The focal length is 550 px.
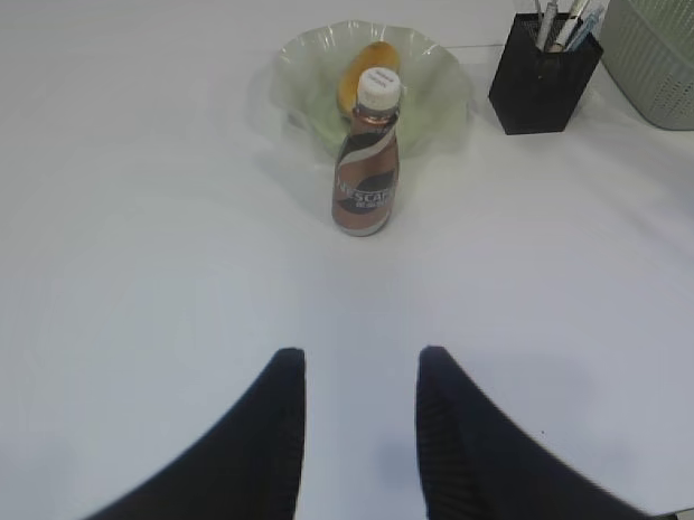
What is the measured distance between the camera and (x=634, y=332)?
1.598 ft

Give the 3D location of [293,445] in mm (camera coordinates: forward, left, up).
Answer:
(102, 10, -34)

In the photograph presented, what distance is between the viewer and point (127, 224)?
1.676 ft

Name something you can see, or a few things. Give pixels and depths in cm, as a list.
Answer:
- coffee (367, 172): 45.4 cm

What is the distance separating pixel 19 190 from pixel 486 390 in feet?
1.506

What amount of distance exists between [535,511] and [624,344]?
18.50 inches

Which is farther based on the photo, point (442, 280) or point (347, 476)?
point (442, 280)

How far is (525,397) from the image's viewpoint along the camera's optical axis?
1.456ft

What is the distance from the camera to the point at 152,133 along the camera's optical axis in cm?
58.1

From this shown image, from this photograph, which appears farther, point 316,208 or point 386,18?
point 386,18

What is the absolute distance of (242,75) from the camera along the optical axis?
64.8 cm

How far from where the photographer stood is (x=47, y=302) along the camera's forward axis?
18.05 inches

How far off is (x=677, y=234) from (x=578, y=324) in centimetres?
17.1

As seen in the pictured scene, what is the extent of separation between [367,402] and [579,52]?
1.325 ft

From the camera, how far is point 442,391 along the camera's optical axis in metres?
0.097

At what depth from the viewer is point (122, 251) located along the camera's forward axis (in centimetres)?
49.4

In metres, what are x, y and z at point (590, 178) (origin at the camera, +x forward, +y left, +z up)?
(0.596, -0.264, 0.089)

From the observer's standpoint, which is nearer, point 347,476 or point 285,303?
point 347,476
